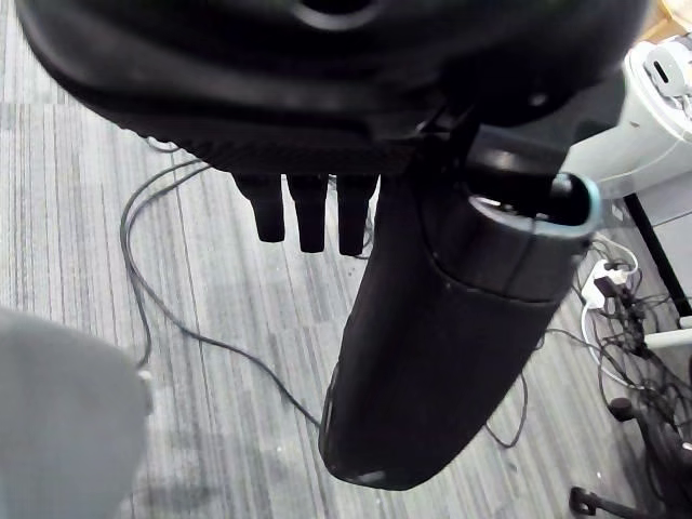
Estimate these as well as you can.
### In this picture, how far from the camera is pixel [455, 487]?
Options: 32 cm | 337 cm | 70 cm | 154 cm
70 cm

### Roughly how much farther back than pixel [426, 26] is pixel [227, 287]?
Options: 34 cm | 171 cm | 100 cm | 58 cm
58 cm

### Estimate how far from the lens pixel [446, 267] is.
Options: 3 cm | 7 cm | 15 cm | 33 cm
7 cm

